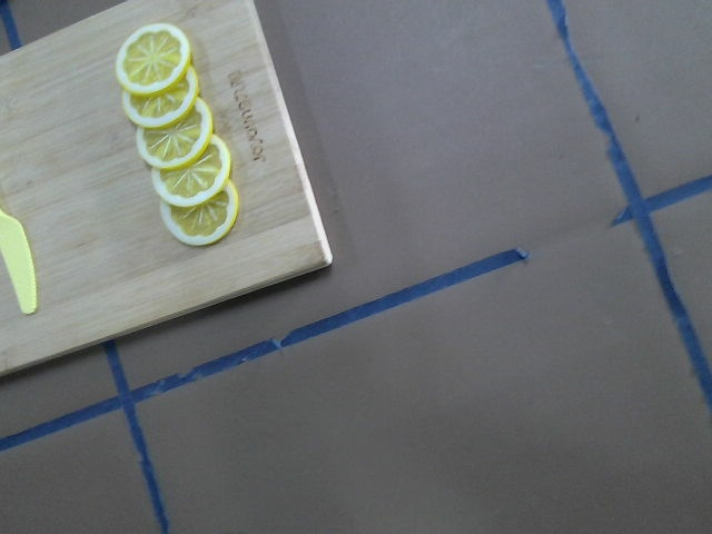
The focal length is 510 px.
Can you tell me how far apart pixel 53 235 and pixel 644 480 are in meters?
0.458

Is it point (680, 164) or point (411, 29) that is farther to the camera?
point (411, 29)

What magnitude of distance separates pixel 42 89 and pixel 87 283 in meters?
0.158

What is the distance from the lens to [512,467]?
354 millimetres

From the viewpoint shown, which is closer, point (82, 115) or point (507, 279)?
point (507, 279)

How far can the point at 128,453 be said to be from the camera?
39.3 centimetres

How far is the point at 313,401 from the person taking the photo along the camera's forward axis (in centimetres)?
37.6

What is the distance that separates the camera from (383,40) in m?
0.381

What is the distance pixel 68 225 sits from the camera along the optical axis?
391 millimetres

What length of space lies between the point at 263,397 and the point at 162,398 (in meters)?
0.079

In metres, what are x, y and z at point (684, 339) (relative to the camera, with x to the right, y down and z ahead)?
(0.218, 0.050, 0.343)

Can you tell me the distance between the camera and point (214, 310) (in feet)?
1.278

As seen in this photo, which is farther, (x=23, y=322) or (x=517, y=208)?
(x=23, y=322)

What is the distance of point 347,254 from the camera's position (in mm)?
377

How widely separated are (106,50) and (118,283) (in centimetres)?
17.9

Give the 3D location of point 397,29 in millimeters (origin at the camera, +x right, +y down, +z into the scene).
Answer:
(30, -174, 380)

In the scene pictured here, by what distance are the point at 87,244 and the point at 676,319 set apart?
1.390 ft

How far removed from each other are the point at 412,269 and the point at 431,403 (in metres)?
0.096

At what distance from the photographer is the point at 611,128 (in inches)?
13.99

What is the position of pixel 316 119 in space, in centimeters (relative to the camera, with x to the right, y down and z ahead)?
(-3.1, -10.9, 38.5)

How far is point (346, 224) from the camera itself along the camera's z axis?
378 mm
